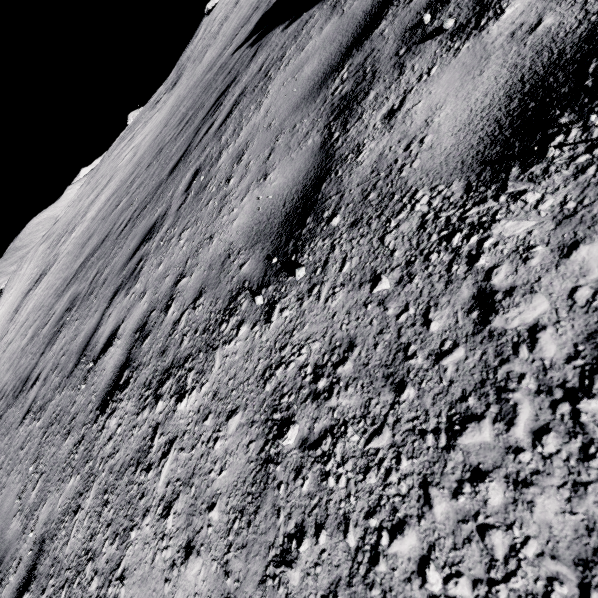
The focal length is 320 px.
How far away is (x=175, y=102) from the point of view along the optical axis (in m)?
18.5

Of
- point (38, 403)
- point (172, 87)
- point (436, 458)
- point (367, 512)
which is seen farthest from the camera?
point (172, 87)

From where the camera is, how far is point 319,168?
6.16 ft

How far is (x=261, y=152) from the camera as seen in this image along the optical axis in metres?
2.75

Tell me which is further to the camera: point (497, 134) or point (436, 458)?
point (497, 134)

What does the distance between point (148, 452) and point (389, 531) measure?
4.97 ft

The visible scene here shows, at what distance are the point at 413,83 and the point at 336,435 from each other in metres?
1.66

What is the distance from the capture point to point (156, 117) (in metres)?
23.1

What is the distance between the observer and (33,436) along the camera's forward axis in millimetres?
4210

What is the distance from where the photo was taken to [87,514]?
2.02m

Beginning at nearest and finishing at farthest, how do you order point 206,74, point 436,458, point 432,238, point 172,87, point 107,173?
1. point 436,458
2. point 432,238
3. point 206,74
4. point 107,173
5. point 172,87

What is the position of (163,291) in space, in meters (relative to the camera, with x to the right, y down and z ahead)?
(-1.28, -0.07, 2.98)

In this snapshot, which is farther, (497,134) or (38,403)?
(38,403)

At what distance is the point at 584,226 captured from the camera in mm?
790

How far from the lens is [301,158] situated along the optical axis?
6.94ft

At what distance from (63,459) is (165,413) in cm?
183

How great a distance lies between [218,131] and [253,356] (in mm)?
4315

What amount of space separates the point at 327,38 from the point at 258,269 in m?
2.45

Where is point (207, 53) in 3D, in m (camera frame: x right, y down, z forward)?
(-5.59, -14.96, 19.17)

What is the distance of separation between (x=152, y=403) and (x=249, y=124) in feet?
9.74

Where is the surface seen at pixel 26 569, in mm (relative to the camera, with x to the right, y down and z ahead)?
(-1998, 1980, 2325)

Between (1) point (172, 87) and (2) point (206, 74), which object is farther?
(1) point (172, 87)

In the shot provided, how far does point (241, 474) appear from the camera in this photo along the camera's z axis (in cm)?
123
